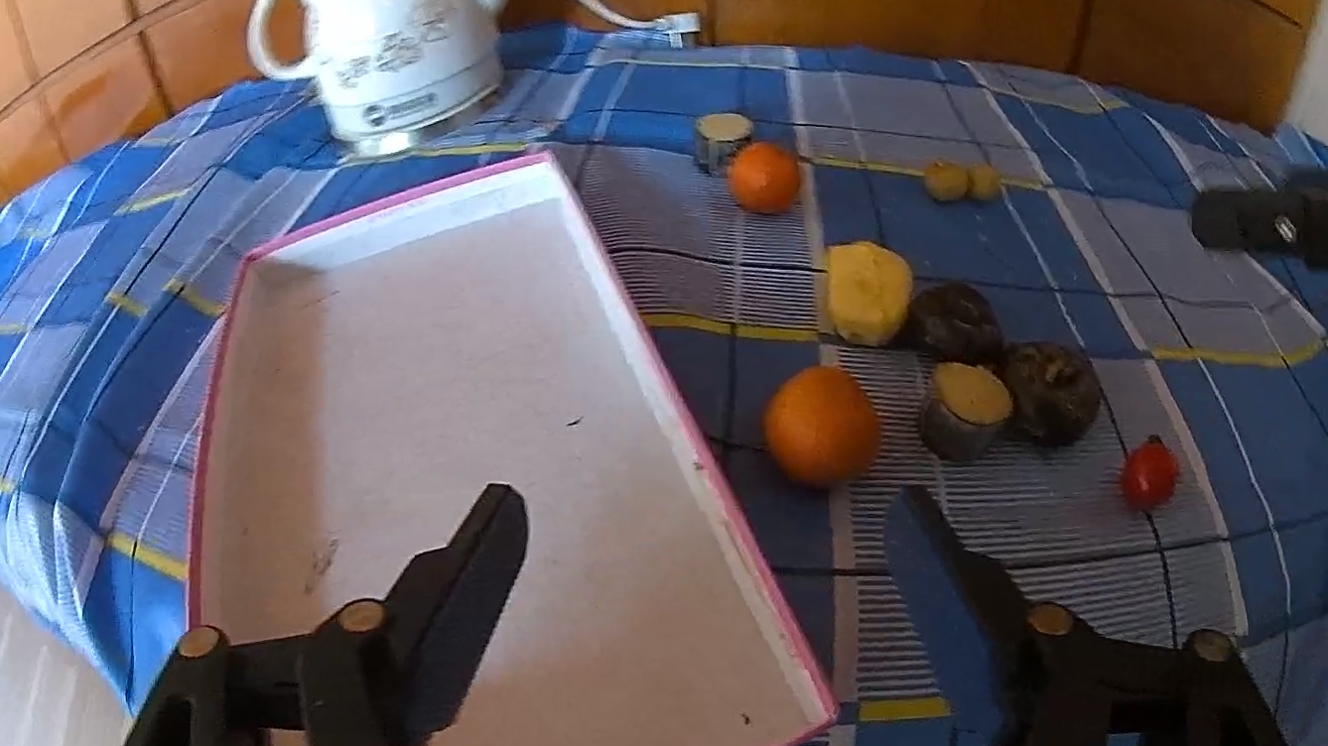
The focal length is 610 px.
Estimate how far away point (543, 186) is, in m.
0.320
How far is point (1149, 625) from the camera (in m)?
0.158
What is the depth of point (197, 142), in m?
0.480
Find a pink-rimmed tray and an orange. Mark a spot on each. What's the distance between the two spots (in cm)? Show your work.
Pink-rimmed tray: at (668, 402), depth ~ 19.9 cm
Orange: at (821, 436), depth ~ 18.6 cm
Gap across the image ~ 4.9 cm
Depth gap = 19.9 - 18.6 = 1.3 cm
Straight-line distance = sqrt(gap across the image**2 + depth gap**2) = sqrt(4.9**2 + 1.3**2) = 5.1 cm
